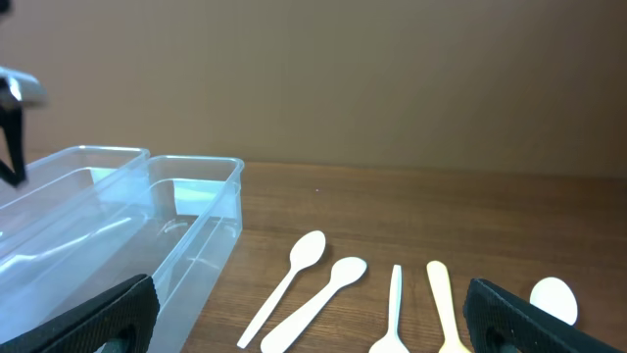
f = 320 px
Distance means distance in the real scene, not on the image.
Checking: how far is pixel <350, 51> from pixel <386, 70>?
Answer: 7.0 centimeters.
Seen from the camera, which is farther off, pixel <386, 70> or pixel <395, 282>?
Answer: Pixel <386, 70>.
How far away from the viewer does pixel <556, 22> sit?
Answer: 48.2 centimeters.
dist pixel <397, 318> to pixel <449, 79>?
Answer: 41.1 centimeters.
Looking at this photo, what's the depth of pixel <397, 318>?
Answer: 30.6 centimeters.
whats closer to the camera pixel <204, 205> or pixel <350, 51>
Answer: Pixel <204, 205>.
How much distance separates the camera from pixel <449, 79>?
Answer: 54.0 centimeters.
